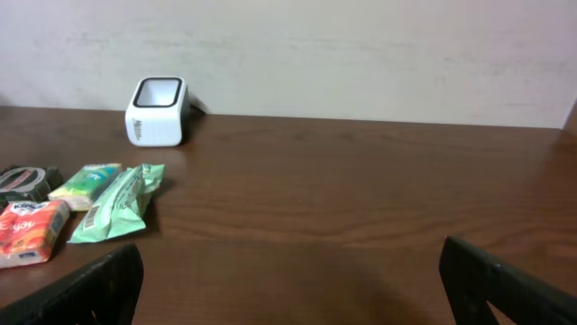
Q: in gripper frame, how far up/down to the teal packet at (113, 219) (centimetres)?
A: For the arm to point straight at the teal packet at (113, 219), its up/down shift in the end effector's frame is 10.7 centimetres down.
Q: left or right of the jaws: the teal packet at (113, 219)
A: For alignment with the teal packet at (113, 219), the direction of travel is left.
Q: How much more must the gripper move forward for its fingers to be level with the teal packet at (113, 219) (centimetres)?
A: The forward distance from the fingertips along the gripper's axis to the teal packet at (113, 219) is 17.3 centimetres.
